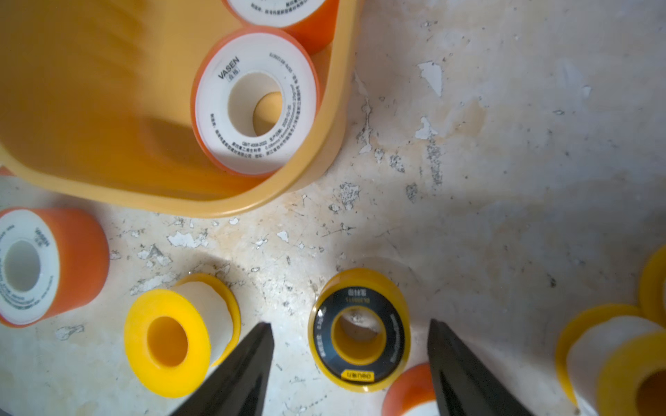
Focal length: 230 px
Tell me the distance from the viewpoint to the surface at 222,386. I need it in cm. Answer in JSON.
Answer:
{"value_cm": 6.1}
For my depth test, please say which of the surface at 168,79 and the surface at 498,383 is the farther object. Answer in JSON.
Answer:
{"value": "surface at 168,79"}
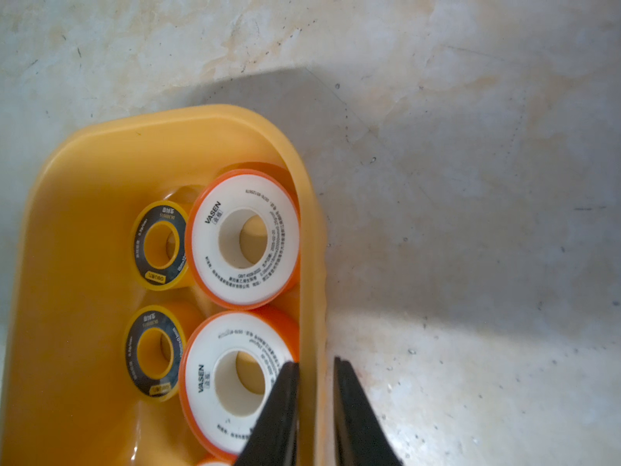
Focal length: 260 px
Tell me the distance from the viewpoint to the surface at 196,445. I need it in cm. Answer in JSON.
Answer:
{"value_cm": 15.5}
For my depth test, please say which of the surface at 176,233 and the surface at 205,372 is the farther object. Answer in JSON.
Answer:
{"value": "surface at 176,233"}
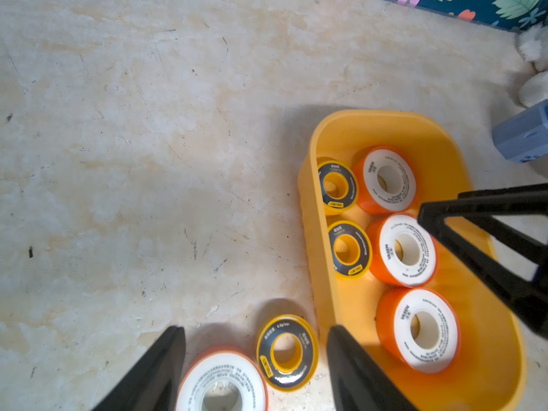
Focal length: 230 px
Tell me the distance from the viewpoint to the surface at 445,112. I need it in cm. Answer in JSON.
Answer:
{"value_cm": 34.9}
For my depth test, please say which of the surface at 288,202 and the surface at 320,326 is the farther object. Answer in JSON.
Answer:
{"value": "surface at 288,202"}
